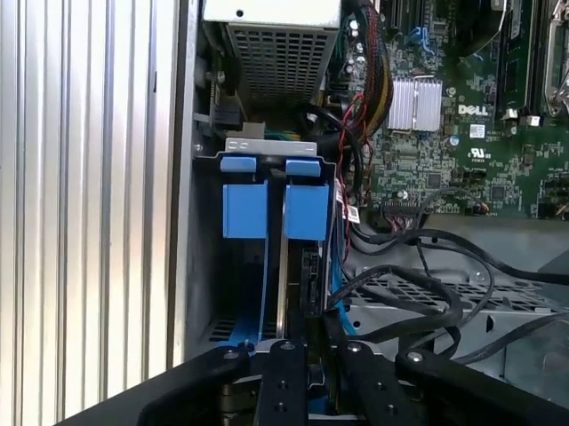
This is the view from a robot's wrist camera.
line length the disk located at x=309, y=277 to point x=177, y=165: 8.3 centimetres.
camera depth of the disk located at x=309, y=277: 17.7 centimetres.
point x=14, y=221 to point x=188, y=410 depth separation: 22.9 centimetres.
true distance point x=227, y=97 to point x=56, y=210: 22.5 centimetres.
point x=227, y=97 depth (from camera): 19.4 centimetres.
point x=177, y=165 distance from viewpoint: 15.8 centimetres.
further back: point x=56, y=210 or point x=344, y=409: Point x=56, y=210.
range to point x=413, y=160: 30.7 centimetres.
